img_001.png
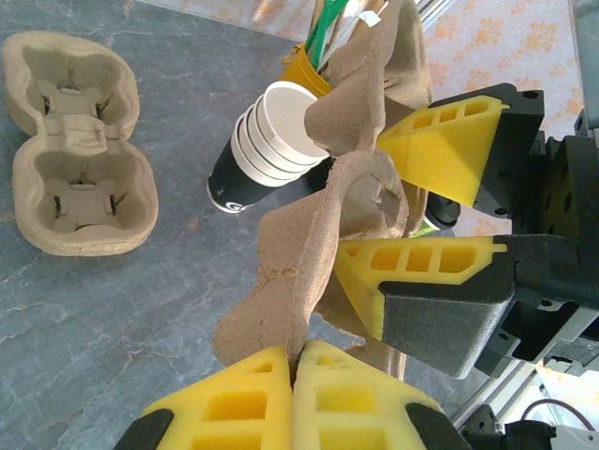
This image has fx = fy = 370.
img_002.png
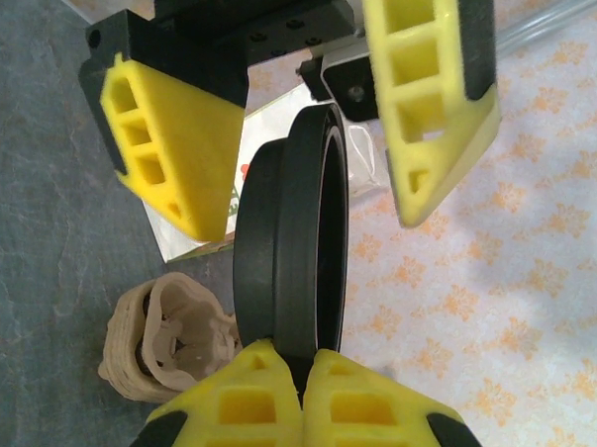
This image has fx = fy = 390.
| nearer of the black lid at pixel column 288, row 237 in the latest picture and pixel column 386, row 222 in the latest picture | the black lid at pixel column 288, row 237 in the latest picture |
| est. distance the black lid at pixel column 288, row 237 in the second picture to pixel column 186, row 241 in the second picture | 16.0 inches |
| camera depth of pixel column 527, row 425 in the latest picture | 19.4 inches |
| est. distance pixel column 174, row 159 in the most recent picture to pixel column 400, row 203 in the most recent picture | 2.9 inches |
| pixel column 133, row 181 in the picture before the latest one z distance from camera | 12.9 inches |
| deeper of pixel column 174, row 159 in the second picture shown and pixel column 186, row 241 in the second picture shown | pixel column 186, row 241 in the second picture shown |
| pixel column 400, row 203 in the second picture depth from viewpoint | 3.8 inches |
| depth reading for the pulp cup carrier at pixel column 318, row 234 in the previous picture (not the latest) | 3.9 inches |
